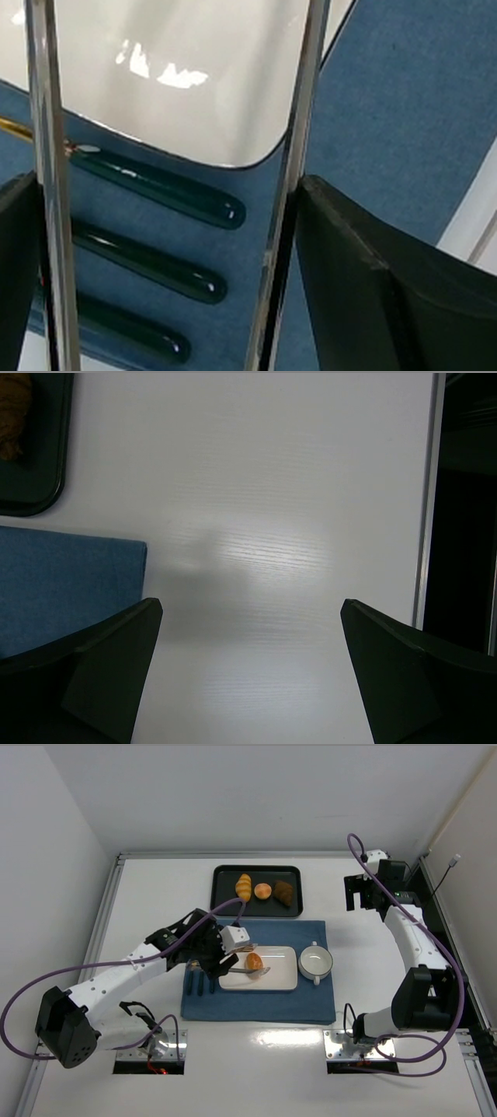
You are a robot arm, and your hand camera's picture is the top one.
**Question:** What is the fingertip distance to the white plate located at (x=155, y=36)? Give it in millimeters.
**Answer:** Close to 99 mm.

